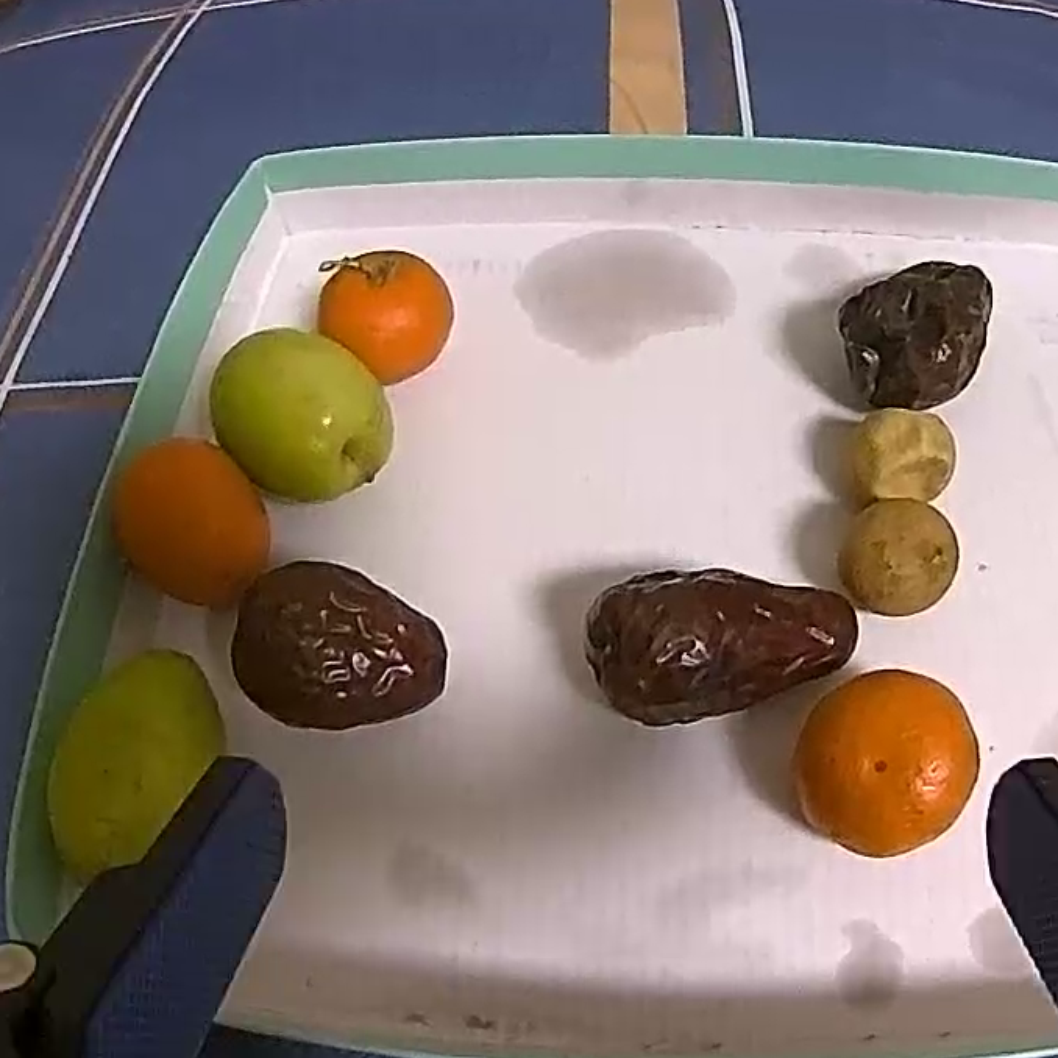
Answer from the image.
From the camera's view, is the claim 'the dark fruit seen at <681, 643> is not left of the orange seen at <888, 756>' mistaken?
yes
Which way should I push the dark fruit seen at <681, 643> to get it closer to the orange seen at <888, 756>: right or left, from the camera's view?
right
